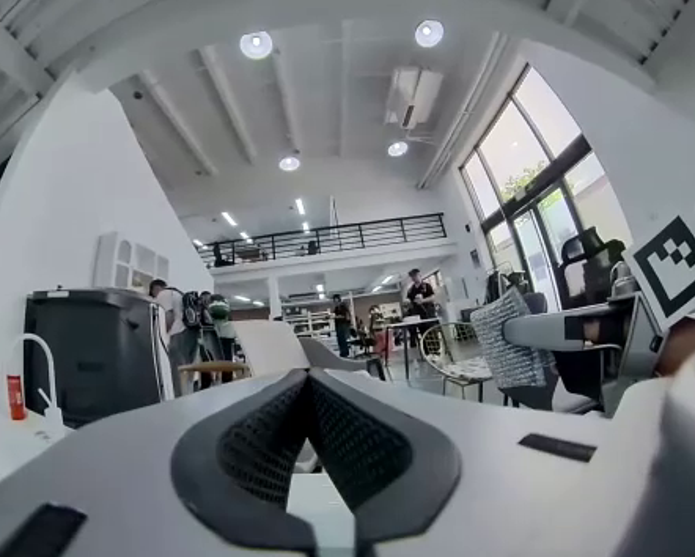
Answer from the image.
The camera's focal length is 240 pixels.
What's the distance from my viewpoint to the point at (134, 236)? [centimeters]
211.9
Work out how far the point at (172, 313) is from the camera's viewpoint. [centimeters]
188.4
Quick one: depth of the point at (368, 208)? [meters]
6.598
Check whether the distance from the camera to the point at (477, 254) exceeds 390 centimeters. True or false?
true
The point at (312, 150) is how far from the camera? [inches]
246.2
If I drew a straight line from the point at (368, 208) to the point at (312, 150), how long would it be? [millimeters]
2385
